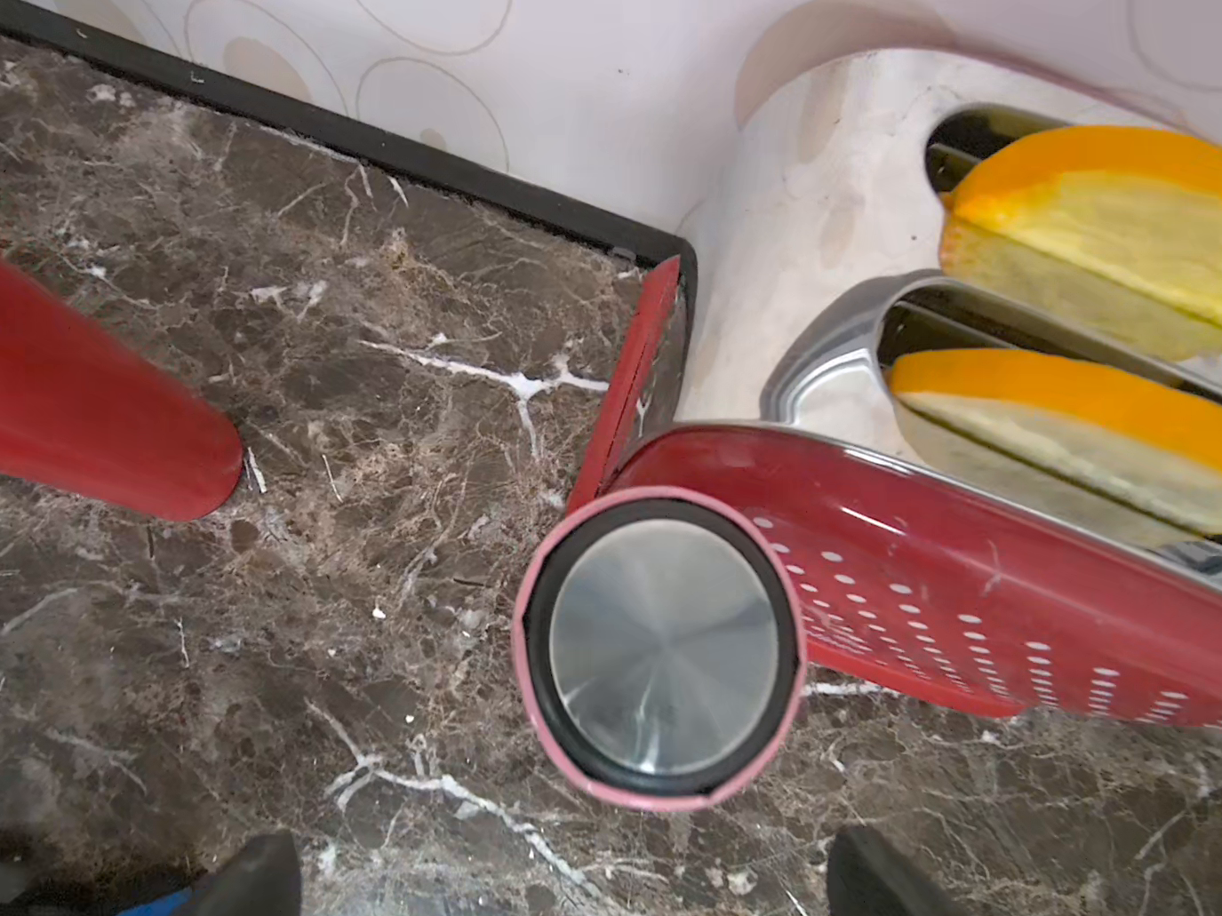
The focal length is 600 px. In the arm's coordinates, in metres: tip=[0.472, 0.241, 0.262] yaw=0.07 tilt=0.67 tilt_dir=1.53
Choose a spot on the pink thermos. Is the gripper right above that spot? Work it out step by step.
Pink thermos: at (659, 641)
Going straight down, the gripper lands at: (527, 713)
Error right in the image ≈ 0.021 m
Error up in the image ≈ 0.034 m
Image right, in the arm's axes = (cos(yaw), sin(yaw)) = (cos(0.07), sin(0.07)) = (0.998, 0.070)
Image up, in the arm's axes = (-sin(yaw), cos(yaw)) = (-0.070, 0.998)
Move = error right × image right + error up × image up = 0.021 × (0.998, 0.070) + 0.034 × (-0.070, 0.998) = (0.019, 0.035) m
New position = tip + move = (0.472, 0.241) + (0.019, 0.035) = (0.491, 0.276) m
Length of the move = √(0.019² + 0.035²) = 0.040 m
Lined up (within 0.02 m)? 0.040 ≥ 0.02, so no
